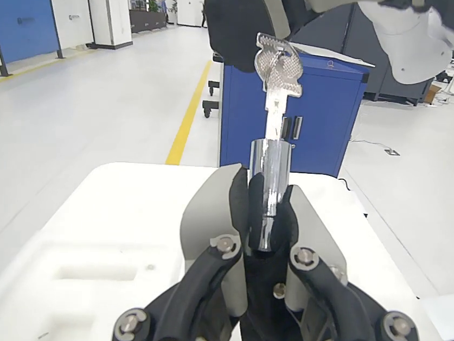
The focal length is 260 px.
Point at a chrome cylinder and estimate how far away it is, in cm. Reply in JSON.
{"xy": [270, 156], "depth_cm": 11.6}
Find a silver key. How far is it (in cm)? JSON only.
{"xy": [277, 62], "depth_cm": 12.9}
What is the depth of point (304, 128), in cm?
119.9
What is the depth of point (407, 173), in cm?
228.4
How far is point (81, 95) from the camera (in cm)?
276.0
